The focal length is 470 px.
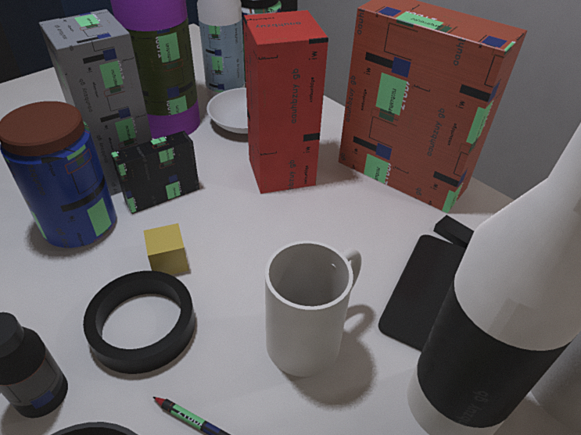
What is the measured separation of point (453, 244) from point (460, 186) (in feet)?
0.253

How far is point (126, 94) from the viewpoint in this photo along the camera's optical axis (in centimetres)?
50.8

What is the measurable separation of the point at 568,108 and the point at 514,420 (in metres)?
0.590

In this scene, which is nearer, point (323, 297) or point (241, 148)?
point (323, 297)

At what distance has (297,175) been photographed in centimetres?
58.1

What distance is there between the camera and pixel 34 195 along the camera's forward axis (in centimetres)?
45.5

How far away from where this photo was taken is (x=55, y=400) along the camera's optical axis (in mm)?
384

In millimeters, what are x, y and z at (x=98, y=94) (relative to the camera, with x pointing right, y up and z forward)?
(-200, 128, 491)

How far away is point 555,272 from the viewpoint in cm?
24.0

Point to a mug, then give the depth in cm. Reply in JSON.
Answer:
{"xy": [307, 283], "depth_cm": 43.0}

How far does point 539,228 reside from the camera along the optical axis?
24.0 cm

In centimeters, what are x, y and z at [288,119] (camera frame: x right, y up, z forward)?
(-0.2, 10.8, 52.2)

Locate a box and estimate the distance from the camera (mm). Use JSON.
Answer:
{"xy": [156, 171], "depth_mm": 536}

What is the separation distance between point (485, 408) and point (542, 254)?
0.470 feet

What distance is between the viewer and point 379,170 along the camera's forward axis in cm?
59.9

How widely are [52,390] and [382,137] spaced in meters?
0.427

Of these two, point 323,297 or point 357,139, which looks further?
point 357,139

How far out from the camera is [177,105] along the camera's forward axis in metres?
0.632
